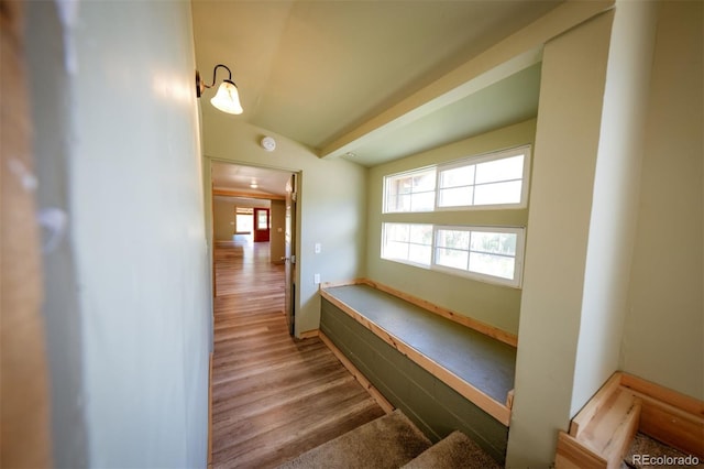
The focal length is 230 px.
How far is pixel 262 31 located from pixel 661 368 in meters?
2.48

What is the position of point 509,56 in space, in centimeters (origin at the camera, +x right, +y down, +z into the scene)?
(68, -77, 101)

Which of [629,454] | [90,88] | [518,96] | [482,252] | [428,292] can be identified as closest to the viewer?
[90,88]

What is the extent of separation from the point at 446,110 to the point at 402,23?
0.64 m

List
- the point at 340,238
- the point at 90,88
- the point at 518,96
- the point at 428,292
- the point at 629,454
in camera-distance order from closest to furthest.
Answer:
the point at 90,88 → the point at 629,454 → the point at 518,96 → the point at 428,292 → the point at 340,238

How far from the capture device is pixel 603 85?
79cm

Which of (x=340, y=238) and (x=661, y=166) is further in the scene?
(x=340, y=238)

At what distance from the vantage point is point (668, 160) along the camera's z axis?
100 centimetres

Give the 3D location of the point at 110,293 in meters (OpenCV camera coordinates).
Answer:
(-0.25, 0.06, 0.24)

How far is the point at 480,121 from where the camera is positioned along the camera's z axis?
165cm

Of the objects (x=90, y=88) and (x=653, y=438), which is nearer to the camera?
(x=90, y=88)

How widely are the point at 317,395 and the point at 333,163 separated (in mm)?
2298

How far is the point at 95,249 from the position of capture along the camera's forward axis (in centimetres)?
22

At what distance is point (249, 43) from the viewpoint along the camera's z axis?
4.27ft

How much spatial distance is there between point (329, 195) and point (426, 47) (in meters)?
1.75

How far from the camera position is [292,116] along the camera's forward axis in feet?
6.67

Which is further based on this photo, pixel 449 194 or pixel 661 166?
pixel 449 194

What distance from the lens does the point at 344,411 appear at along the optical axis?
70.3 inches

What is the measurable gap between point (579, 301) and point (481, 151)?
4.49 ft

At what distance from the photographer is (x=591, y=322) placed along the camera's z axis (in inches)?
35.3

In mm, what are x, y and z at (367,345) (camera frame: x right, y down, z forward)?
(140, 968, 2047)

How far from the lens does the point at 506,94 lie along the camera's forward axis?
1.33 m

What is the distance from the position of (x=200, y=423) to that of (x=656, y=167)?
2.38 meters
